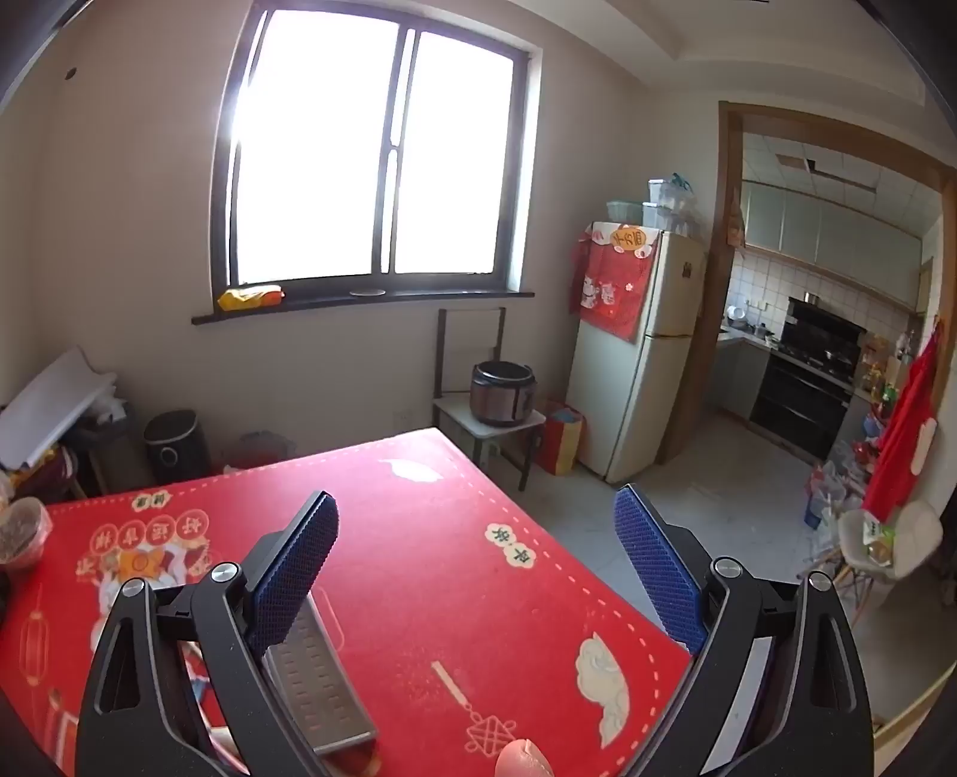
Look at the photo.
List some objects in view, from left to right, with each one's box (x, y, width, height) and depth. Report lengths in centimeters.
black trash can: [144, 409, 68, 76], 93.3 cm
yellow plastic package: [217, 285, 67, 26], 114.5 cm
white chair: [432, 307, 113, 184], 172.2 cm
metal frame chair: [432, 307, 113, 184], 170.6 cm
rice cooker: [470, 361, 67, 65], 146.1 cm
white refrigerator: [567, 232, 139, 250], 172.9 cm
red refrigerator cover: [579, 222, 81, 120], 159.8 cm
clear plastic container: [606, 200, 36, 25], 158.6 cm
clear plastic container: [642, 203, 49, 33], 142.0 cm
clear plastic container: [648, 179, 46, 33], 135.6 cm

